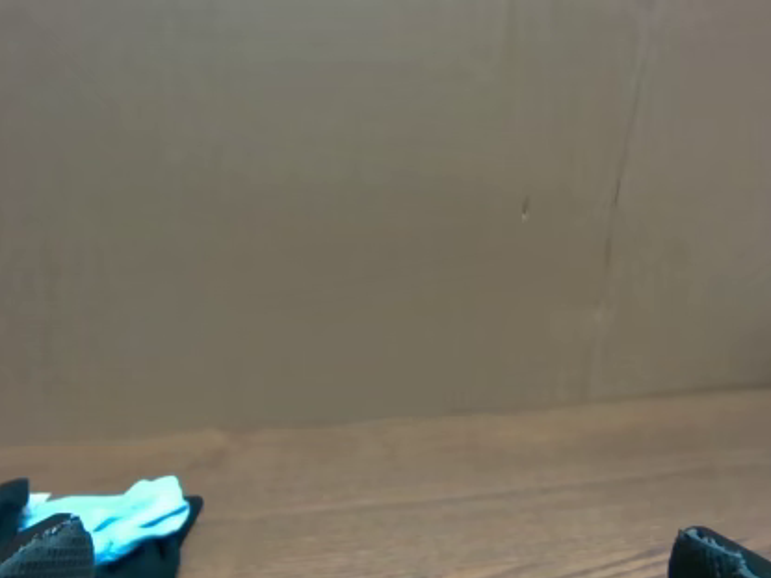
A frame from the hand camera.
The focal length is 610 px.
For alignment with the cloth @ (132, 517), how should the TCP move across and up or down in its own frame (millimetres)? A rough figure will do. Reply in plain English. Move 185 mm to the left and 241 mm down.
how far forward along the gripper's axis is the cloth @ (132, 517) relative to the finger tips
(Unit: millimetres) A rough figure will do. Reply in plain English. 266 mm in the pointing direction.
